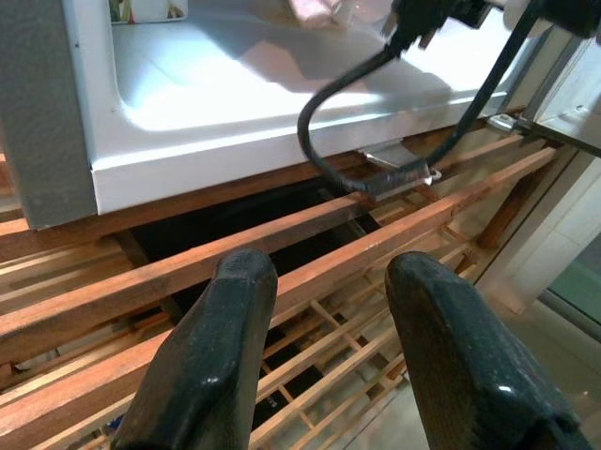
Depth-wise, point (427, 314) or point (158, 206): which comes first? Point (427, 314).
Does point (174, 157) lie farther from the camera than point (36, 147)? Yes or no? Yes.
is point (425, 134) nearer to camera compared to point (196, 158)
Yes or no? No.
Between point (158, 206) and point (196, 158), how far is it? Roughly is fine. About 33mm.
